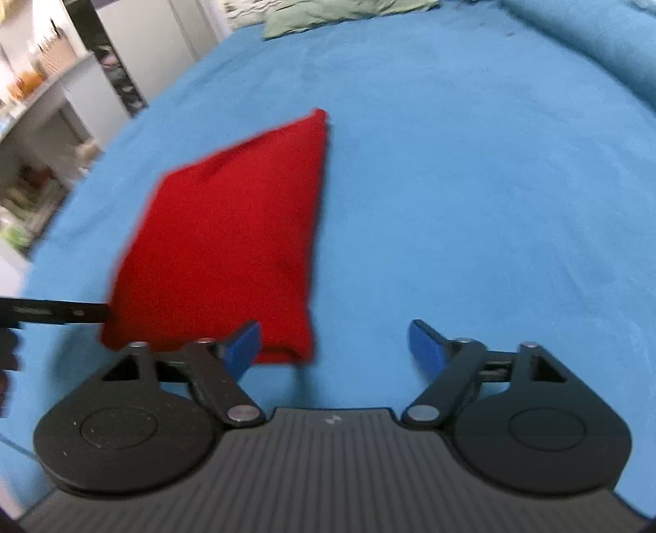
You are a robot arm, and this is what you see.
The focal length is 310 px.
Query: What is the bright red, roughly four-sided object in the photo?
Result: It looks like a folded piece of red cloth, possibly a garment or towel.
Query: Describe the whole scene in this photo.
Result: A black gripper with blue pads on its fingertips faces a broad surface covered in soft blue fabric, like a bed. A red folded cloth lies on it, and part of another dark device pokes in from the left edge. In the blurry background there are pale green fabric at the top and white furniture with assorted items on the left.
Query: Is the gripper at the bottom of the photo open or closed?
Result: The gripper is open, with a wide gap between its two fingers.
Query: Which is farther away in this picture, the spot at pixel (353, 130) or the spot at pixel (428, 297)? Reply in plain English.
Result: Of the pair the spot at pixel (353, 130) and the spot at pixel (428, 297), the one farther out is the spot at pixel (353, 130).
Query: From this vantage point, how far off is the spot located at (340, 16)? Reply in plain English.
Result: The spot located at (340, 16) sits 831 mm from the camera.
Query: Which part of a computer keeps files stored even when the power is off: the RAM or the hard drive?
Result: The hard drive
